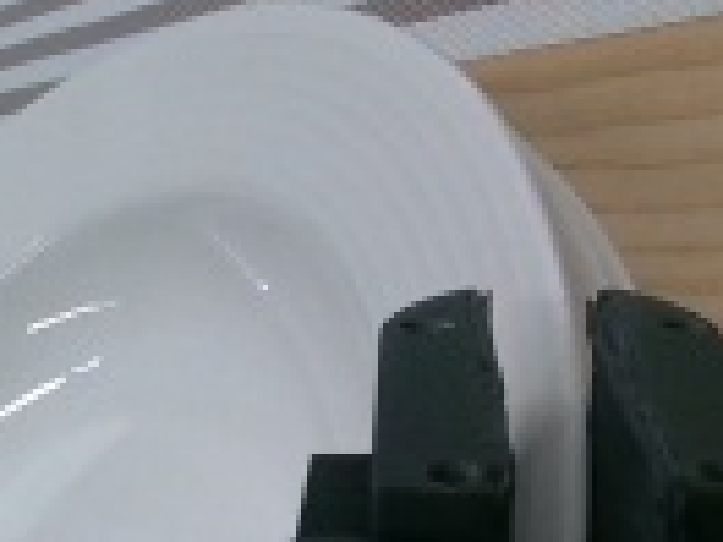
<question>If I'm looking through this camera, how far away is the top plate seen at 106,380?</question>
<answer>8.5 inches, roughly.</answer>
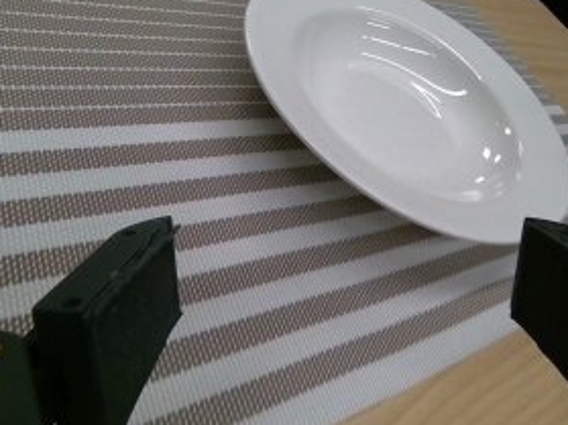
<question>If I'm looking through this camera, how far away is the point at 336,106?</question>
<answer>10.2 inches, roughly.</answer>
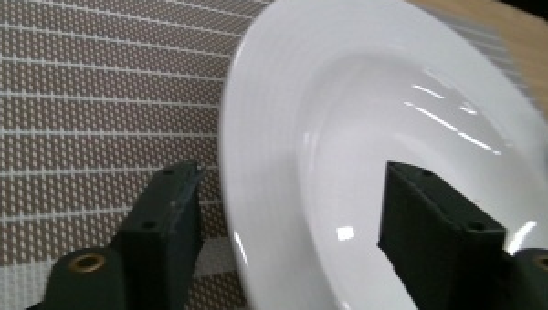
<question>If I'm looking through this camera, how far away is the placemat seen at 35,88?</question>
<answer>4.6 inches, roughly.</answer>
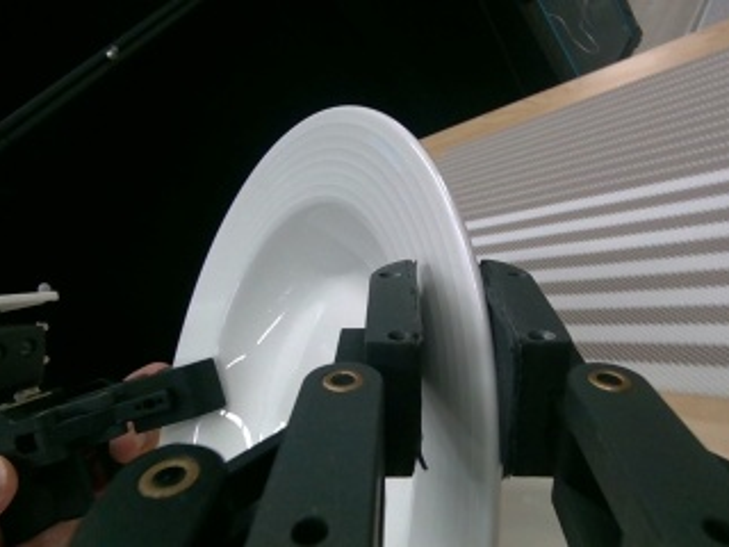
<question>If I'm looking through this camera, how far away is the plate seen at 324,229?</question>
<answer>7.2 inches, roughly.</answer>
